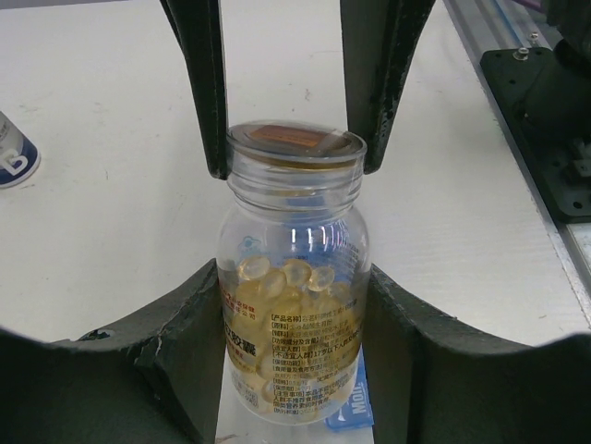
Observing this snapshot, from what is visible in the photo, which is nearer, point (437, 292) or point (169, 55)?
point (437, 292)

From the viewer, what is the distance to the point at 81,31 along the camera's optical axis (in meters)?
0.424

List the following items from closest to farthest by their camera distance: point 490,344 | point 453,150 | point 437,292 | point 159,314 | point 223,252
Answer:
point 490,344
point 159,314
point 223,252
point 437,292
point 453,150

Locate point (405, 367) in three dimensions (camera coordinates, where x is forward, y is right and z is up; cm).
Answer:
(8.2, 2.5, -3.2)

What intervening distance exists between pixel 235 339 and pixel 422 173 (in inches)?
9.11

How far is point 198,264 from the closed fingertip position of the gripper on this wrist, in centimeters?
13.5

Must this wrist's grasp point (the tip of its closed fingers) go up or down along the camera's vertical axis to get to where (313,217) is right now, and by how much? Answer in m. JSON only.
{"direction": "up", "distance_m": 0.020}

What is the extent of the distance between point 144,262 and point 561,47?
34.7 centimetres

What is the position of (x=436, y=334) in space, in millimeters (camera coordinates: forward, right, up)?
(75, 29, -22)

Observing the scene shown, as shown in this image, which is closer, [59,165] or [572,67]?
[572,67]

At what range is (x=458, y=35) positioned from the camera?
38.6 cm

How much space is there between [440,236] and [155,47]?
36.1 centimetres

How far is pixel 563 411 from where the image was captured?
0.125ft

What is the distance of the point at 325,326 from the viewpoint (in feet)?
0.350

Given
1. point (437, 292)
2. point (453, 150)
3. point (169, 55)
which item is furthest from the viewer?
point (169, 55)

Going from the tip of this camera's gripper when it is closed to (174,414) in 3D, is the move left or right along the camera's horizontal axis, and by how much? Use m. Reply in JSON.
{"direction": "left", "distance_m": 0.027}

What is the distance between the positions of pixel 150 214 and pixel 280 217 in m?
0.223

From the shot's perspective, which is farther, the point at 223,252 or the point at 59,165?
the point at 59,165

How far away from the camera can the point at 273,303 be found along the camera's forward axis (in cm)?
10.2

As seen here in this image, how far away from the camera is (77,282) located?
260 millimetres

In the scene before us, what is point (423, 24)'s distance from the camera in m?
0.082

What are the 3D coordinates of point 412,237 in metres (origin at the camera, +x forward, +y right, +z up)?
(0.267, 0.086, -0.009)

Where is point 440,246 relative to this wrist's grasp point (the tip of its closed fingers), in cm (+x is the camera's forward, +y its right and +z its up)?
(11.3, 10.4, 0.3)

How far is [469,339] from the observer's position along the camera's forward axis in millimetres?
71

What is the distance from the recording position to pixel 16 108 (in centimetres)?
36.0

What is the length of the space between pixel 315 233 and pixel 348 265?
0.016 m

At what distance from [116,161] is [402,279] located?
0.259 m
